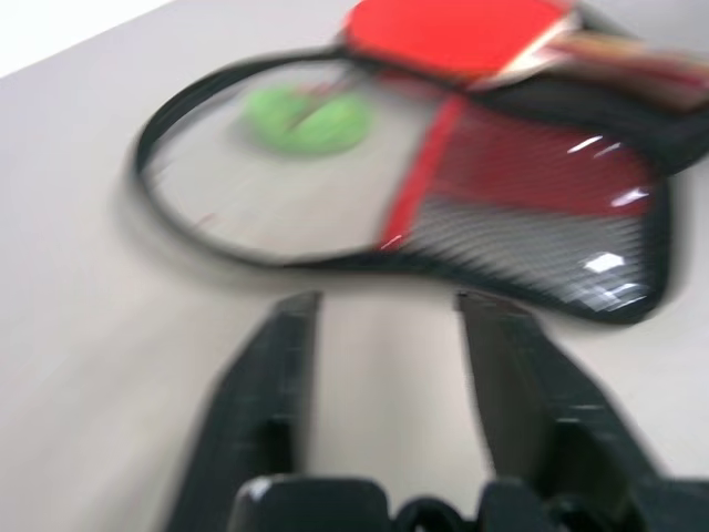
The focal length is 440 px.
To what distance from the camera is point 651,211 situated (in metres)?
0.202

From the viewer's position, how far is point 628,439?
0.069 metres

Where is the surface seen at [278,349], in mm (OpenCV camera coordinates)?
(-13, 14, 74)

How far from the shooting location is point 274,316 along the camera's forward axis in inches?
3.28

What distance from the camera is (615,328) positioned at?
16.4cm

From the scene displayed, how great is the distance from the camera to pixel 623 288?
0.175 meters

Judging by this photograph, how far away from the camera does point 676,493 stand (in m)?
0.059

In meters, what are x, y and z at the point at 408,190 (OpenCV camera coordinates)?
(0.026, -0.038, 0.214)

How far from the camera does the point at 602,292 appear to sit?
175mm

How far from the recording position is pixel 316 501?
0.183ft

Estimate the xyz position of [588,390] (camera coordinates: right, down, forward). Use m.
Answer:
(0.039, 0.020, 0.072)

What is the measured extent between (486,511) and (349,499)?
0.73 inches

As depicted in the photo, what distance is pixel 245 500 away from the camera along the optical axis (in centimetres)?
5.7
